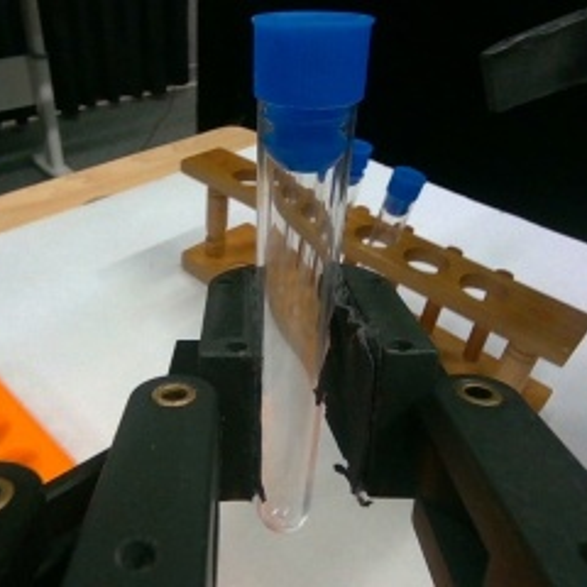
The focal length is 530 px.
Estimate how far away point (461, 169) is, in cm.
99.5
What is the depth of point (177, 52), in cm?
255.4
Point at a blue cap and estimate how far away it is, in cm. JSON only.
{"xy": [311, 47], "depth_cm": 5.7}
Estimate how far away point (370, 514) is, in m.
0.245
